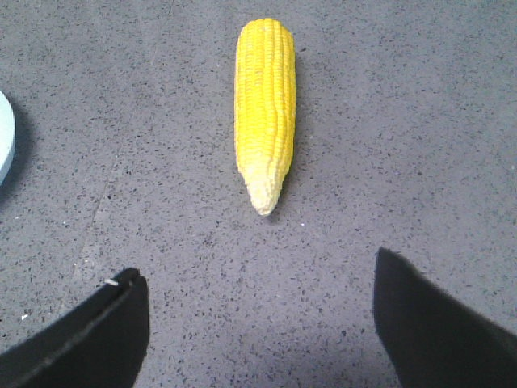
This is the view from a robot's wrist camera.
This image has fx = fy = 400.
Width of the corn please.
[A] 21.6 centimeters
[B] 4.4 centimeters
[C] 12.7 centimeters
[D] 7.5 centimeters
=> B
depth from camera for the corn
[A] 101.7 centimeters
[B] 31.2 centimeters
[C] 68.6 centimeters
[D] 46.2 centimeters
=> B
